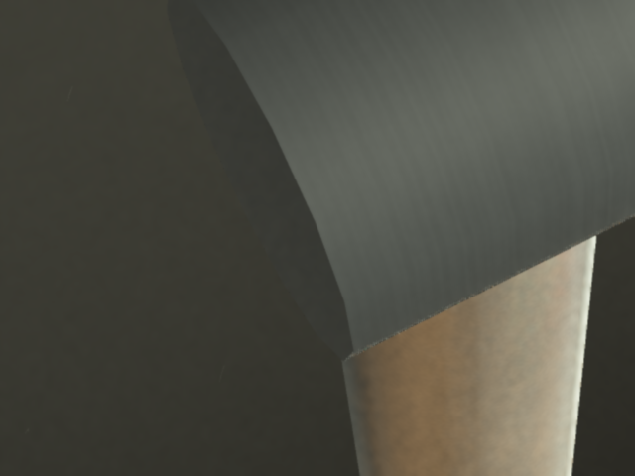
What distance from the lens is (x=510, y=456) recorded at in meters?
0.356

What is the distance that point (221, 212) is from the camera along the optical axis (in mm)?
1784

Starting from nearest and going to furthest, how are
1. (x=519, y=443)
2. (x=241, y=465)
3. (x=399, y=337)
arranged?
(x=399, y=337), (x=519, y=443), (x=241, y=465)

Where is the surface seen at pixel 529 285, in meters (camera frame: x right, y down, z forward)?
(0.034, 0.008, 0.297)

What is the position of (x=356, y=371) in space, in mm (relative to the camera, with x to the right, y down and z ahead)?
(7, 25, 344)

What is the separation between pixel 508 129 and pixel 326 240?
29 millimetres

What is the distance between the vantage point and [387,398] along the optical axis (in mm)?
340

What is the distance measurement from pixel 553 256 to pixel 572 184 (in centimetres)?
2.6

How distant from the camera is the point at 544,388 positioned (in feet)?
1.105

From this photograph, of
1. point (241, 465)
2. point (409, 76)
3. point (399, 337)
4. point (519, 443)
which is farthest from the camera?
point (241, 465)

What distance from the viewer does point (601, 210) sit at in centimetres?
27.1

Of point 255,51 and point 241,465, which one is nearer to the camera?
point 255,51

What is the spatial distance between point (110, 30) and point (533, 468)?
1534 millimetres

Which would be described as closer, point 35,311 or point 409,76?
point 409,76

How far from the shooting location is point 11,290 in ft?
5.764

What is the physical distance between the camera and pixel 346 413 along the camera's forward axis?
170.8cm

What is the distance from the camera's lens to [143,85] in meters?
1.835

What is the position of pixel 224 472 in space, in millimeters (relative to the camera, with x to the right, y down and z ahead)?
(-84, 213, 1689)

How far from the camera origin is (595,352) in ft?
5.667

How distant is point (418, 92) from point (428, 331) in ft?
0.216

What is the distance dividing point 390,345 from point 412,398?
1.8 centimetres

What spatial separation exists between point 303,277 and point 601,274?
1500 millimetres
